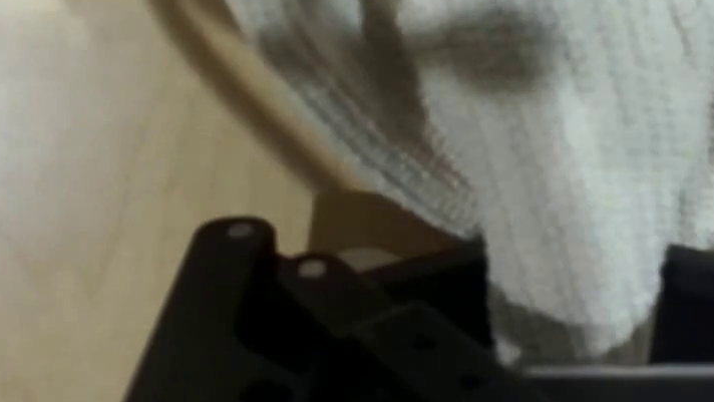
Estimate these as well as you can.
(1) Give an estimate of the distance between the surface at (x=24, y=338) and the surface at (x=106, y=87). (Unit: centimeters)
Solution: That's roughly 5.6 centimeters.
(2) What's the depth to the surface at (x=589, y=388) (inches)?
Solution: Approximately 3.6 inches.
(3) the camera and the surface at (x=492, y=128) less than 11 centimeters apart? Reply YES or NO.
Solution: NO.
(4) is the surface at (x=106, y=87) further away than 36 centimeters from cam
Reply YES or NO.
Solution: NO.
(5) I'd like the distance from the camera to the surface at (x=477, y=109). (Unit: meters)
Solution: Roughly 0.144 meters.
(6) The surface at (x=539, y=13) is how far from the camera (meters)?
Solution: 0.138 meters.
